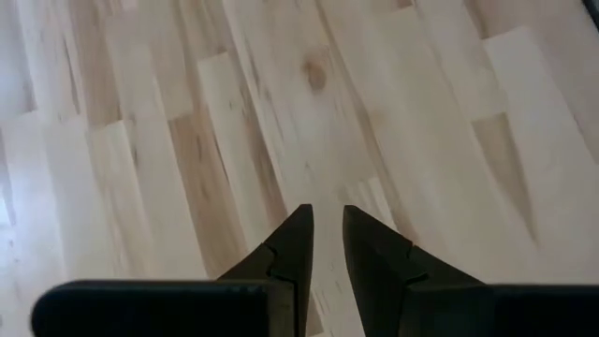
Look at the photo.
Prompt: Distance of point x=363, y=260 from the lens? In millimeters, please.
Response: Estimated at 81 millimeters.

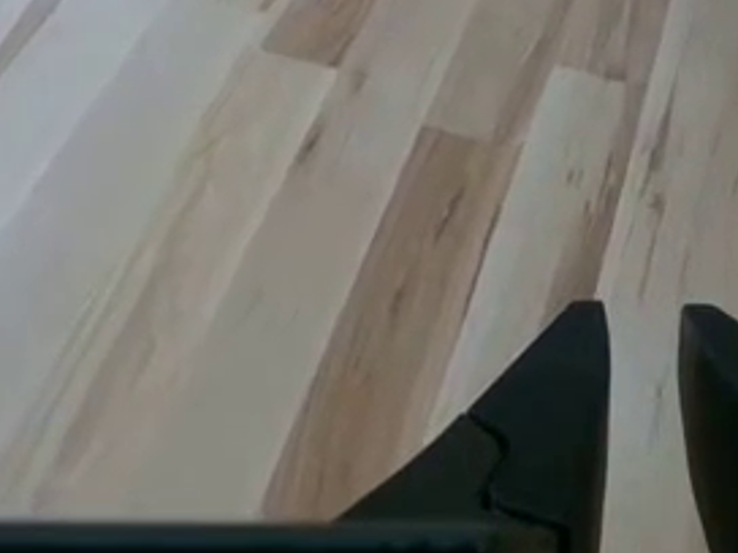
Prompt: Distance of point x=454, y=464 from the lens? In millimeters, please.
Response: Estimated at 67 millimeters.

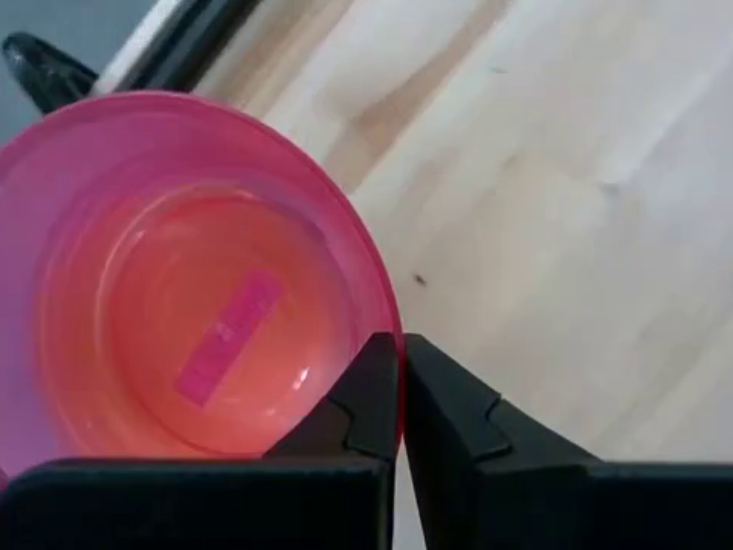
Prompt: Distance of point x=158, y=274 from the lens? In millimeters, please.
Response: Estimated at 144 millimeters.

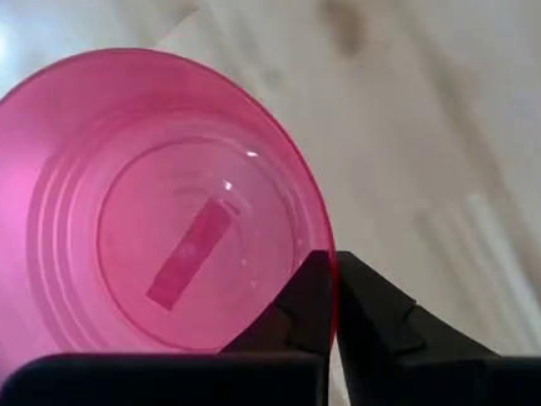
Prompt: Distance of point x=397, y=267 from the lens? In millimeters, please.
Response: Estimated at 225 millimeters.

